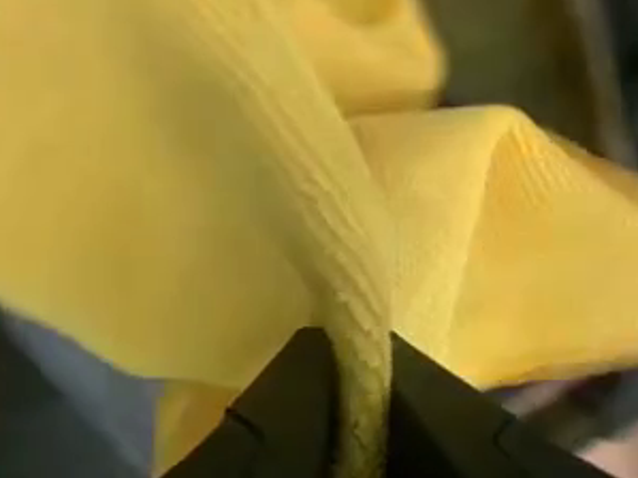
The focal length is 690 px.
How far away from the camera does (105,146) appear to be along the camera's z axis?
0.395 feet

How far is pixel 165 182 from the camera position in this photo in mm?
118

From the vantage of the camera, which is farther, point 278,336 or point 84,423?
point 84,423

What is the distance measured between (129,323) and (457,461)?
0.072m

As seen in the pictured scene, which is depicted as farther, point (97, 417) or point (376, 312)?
point (97, 417)

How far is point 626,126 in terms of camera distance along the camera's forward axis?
259 mm

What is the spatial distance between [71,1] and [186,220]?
43 mm

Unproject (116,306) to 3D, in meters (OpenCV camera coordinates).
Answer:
(-0.037, 0.012, 0.122)

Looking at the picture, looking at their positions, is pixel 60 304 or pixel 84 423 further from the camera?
pixel 84 423

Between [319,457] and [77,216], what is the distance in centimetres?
7.6

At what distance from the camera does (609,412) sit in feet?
1.053

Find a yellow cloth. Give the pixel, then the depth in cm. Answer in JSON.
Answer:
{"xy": [173, 171], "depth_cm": 11.7}

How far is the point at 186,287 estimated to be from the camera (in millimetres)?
118

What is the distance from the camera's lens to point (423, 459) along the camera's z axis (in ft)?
0.248

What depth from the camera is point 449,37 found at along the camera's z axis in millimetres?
242

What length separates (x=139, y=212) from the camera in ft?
0.395

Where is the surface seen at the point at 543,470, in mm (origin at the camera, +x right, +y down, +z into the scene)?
(21, 22, 65)

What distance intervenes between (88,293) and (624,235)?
12.5cm
